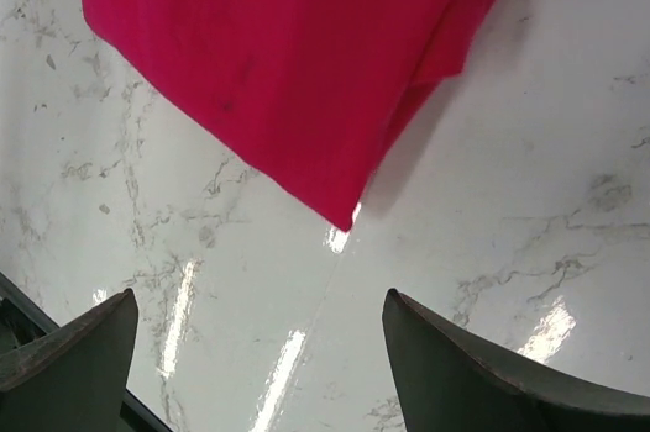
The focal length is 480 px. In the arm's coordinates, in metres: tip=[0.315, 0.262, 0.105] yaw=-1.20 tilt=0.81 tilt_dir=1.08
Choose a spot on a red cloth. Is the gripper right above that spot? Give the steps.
Red cloth: pixel (304, 51)
Where the gripper would land: (374, 235)
Gap right in the picture ≈ -0.016 m
Gap up in the picture ≈ 0.079 m
Picture right, in the arm's axes = (cos(yaw), sin(yaw)) = (cos(-1.20), sin(-1.20)) = (0.362, -0.932)
Picture up, in the arm's axes = (-sin(yaw), cos(yaw)) = (0.932, 0.362)
Move = gap right * picture right + gap up * picture up = -0.016 * (0.362, -0.932) + 0.079 * (0.932, 0.362) = (0.068, 0.044) m
New position = tip + move = (0.315, 0.262) + (0.068, 0.044) = (0.383, 0.306) m
Distance to move = sqrt(0.068^2 + 0.044^2) = 0.081 m
Lined up (within 0.02 m)? 0.081 >= 0.02, so no
